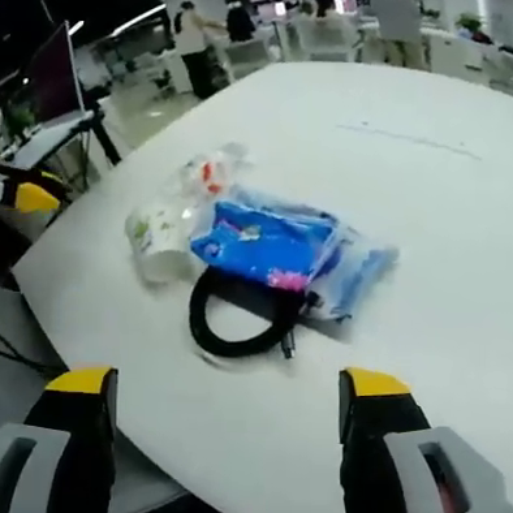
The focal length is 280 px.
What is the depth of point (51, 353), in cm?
32.4
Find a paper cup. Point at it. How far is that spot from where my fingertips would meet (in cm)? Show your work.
Where the fingertips would meet: pixel (242, 354), depth ~ 12.8 cm
Paper cup: pixel (154, 228), depth ~ 30.3 cm
Forward = object depth - fingertip depth = 30.3 - 12.8 = 17.5 cm
Right of the fingertips ~ -8.5 cm
Down from the fingertips ~ -7.0 cm
Total distance = sqrt(forward**2 + right**2 + down**2) = sqrt(17.5**2 + (-8.5)**2 + (-7.0)**2) = 20.7 cm
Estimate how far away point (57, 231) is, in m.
0.512
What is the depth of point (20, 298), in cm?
39.5
